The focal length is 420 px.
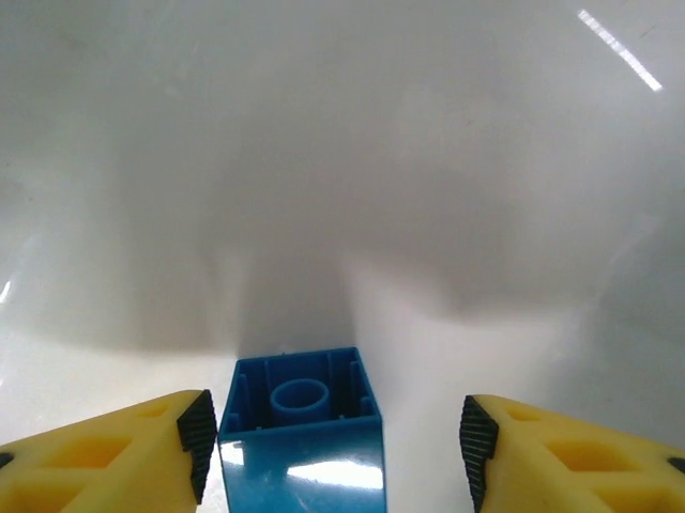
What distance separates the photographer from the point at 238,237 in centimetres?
10.1

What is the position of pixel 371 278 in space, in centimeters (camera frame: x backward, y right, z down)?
(-10.7, 0.9, 0.5)

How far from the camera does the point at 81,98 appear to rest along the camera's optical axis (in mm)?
88

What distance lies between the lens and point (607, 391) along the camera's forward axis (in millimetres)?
117

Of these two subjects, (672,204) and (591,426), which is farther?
(672,204)

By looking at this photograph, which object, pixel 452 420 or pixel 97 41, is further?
pixel 452 420

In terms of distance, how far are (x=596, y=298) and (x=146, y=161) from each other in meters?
0.118

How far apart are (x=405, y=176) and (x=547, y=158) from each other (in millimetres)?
36

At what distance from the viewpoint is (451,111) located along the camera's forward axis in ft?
0.325

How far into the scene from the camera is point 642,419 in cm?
12.0

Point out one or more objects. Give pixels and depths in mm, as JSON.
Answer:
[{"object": "blue lego", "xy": [305, 429], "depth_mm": 80}]

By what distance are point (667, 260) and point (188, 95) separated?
123 mm

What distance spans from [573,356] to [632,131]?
0.194 feet

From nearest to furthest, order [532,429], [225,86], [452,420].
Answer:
[532,429] < [225,86] < [452,420]

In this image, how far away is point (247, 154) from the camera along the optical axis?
0.097 m

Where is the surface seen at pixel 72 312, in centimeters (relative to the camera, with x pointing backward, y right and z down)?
(-10.0, -6.3, 1.3)

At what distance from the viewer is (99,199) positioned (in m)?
0.095

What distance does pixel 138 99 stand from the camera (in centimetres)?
9.1
